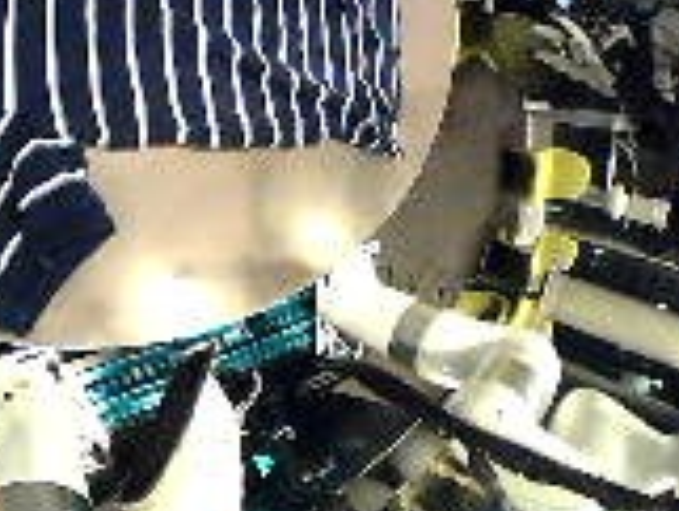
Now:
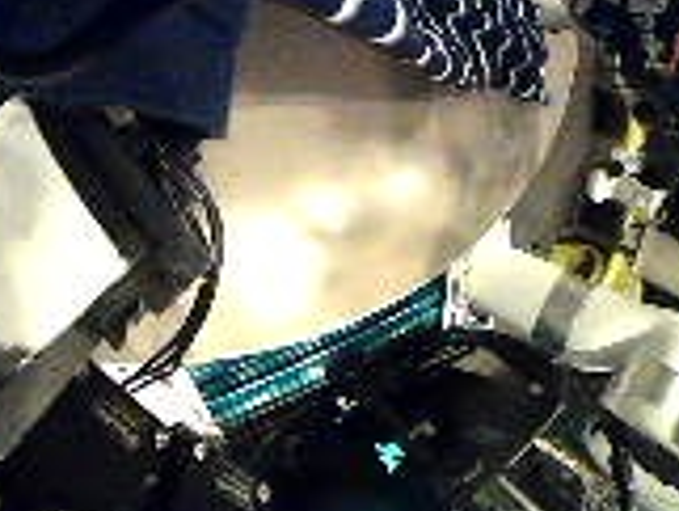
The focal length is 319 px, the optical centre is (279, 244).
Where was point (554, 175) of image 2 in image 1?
[457, 226]
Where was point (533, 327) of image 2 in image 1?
[389, 347]
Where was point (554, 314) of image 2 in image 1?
[405, 335]
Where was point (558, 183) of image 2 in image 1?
[465, 234]
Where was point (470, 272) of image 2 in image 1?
[336, 303]
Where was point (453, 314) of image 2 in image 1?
[326, 343]
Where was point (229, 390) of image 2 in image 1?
[114, 395]
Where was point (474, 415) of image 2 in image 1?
[343, 429]
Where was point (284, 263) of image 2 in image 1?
[146, 275]
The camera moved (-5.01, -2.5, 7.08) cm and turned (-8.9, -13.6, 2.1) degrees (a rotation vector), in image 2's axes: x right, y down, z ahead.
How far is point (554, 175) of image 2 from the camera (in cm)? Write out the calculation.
Same point in image 1: (457, 226)
Lens distortion: too large to triangulate
Estimated depth ~ 172.7 cm
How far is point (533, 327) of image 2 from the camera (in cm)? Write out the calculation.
Same point in image 1: (389, 347)
Lens distortion: too large to triangulate
Estimated depth ~ 29.2 cm
